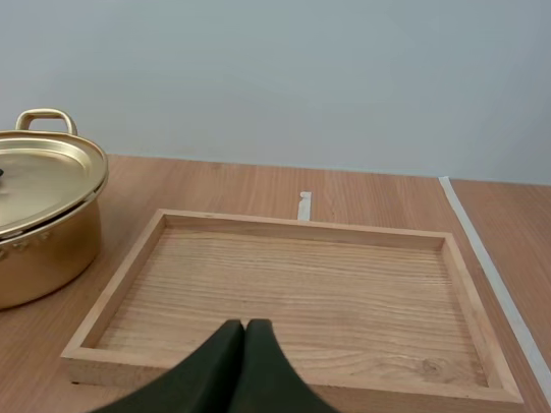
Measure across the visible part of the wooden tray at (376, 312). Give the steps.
Actual size ≈ 25.8 cm
Opposite edges: (101, 294), (493, 331)
Size in the image = √((493 - 101)² + (331 - 294)²) = 394 px
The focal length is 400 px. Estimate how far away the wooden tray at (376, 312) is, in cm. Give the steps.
Distance = focal length · actual size / size in the image = 400 · 25.8 / 394 = 26.2 cm
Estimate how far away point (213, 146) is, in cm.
47.2
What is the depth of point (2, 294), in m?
0.264
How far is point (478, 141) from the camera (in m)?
0.442
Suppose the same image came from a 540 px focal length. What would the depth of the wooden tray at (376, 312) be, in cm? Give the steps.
Distance = focal length · actual size / size in the image = 540 · 25.8 / 394 = 35.4 cm
